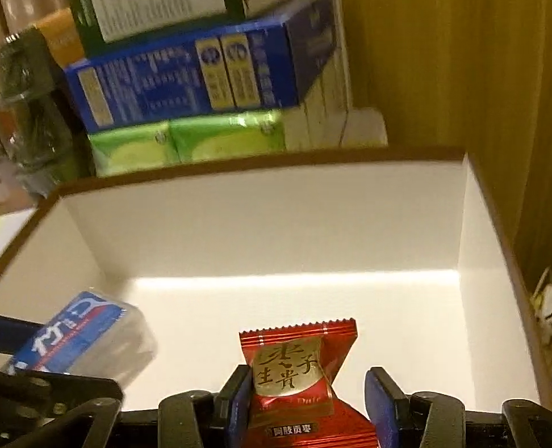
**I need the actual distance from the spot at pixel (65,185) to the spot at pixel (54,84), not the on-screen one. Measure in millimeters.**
205 millimeters or so.

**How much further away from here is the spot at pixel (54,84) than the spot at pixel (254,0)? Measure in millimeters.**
by 80 millimeters

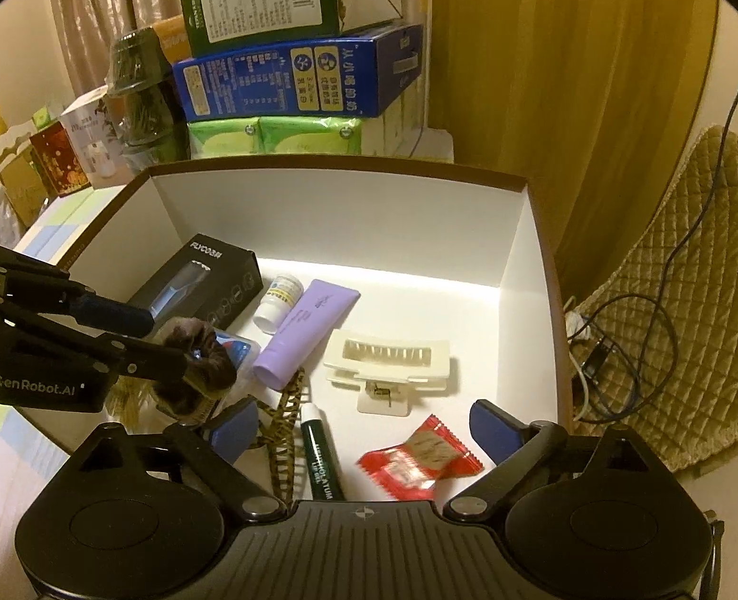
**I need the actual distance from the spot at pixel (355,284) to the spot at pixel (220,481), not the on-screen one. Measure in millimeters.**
264 millimeters or so.

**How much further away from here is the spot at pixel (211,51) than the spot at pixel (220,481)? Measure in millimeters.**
by 260 millimeters

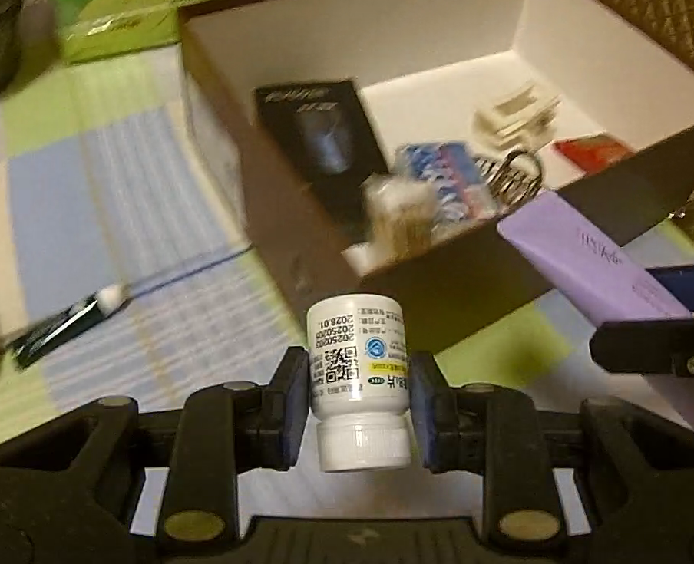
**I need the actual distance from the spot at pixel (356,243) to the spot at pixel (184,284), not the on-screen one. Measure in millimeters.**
115 millimeters or so.

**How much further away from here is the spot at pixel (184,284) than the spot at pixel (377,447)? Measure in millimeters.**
by 218 millimeters

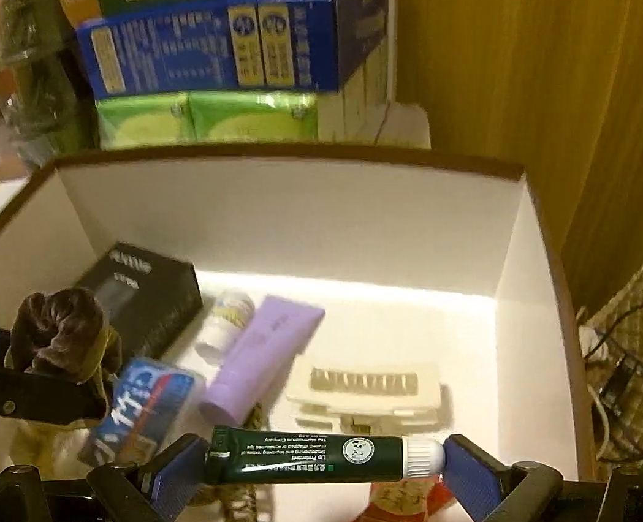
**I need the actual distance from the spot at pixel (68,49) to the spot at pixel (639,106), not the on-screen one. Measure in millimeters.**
743 millimeters or so.

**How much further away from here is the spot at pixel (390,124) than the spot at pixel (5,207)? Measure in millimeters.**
by 279 millimeters

